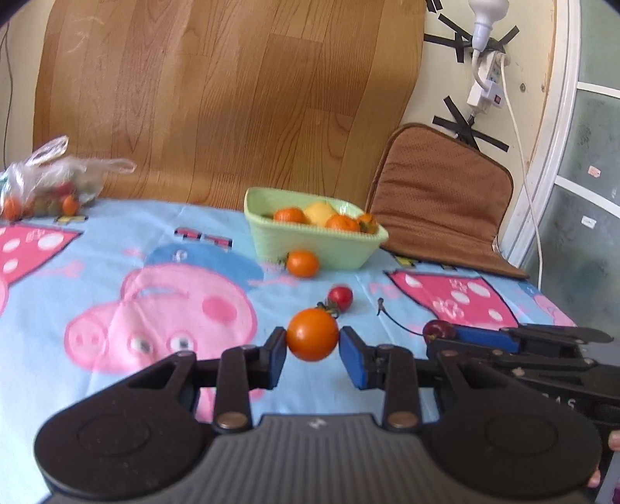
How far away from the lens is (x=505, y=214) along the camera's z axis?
2.083ft

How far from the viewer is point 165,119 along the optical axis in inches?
15.92

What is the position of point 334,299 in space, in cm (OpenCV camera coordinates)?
(1.6, 2.9, 26.2)

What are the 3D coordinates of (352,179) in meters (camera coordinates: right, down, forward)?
(0.067, -0.166, 0.532)

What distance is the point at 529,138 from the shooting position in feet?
1.775

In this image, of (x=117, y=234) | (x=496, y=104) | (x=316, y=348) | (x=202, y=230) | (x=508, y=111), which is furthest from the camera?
(x=508, y=111)

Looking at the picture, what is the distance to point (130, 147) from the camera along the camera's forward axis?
41.4 cm

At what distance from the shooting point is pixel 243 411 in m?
0.063

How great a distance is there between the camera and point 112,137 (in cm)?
39.5

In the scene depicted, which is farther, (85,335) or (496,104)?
(496,104)

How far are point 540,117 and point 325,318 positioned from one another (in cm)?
79.8

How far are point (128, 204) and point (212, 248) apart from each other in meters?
0.209

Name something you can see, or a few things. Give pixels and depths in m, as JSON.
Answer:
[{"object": "red tomato", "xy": [340, 297], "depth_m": 0.263}, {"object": "orange tomato", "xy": [312, 339], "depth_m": 0.144}, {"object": "brown cushion", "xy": [442, 202], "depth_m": 0.561}, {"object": "pale green bowl", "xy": [310, 244], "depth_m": 0.311}]

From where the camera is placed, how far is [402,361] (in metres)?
0.095

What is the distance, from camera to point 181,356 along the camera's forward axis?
0.093m

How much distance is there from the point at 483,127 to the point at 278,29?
1.535ft

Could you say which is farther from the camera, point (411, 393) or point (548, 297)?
point (548, 297)
